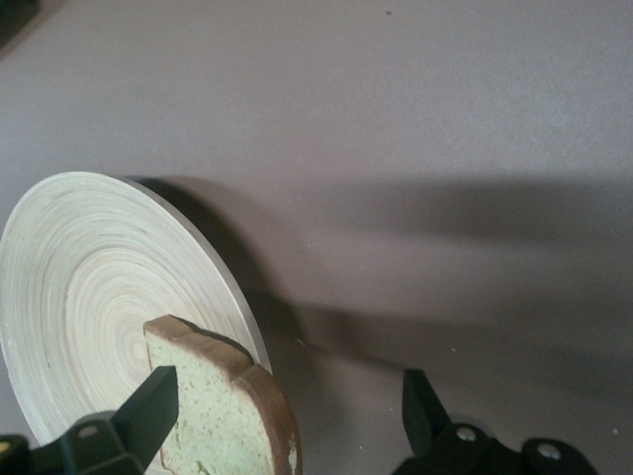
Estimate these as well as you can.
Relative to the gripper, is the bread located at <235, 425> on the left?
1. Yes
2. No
1
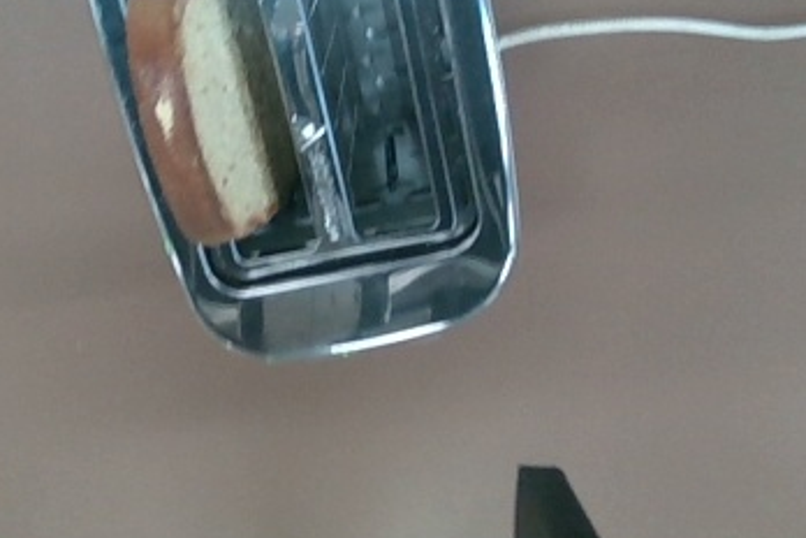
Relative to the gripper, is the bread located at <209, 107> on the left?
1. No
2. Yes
2
